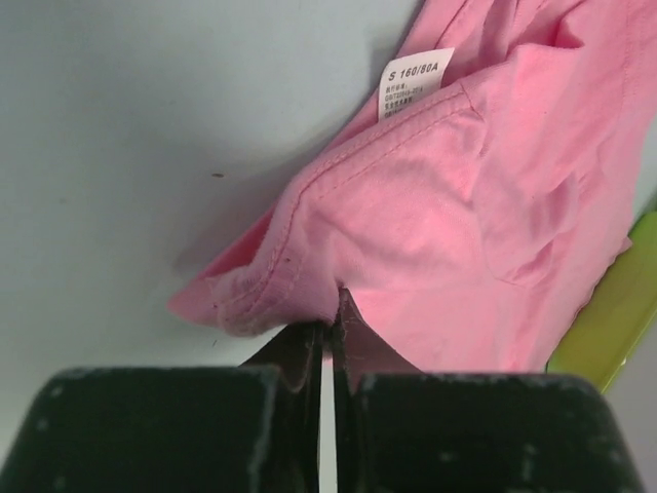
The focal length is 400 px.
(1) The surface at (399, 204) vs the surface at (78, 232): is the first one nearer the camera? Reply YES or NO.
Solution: NO
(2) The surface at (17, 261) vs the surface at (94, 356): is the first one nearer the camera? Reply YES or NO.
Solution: YES
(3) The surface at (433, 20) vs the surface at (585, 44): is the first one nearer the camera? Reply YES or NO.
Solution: YES
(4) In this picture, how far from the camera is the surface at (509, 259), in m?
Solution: 0.250
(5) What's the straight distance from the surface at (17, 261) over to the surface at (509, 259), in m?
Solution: 0.244
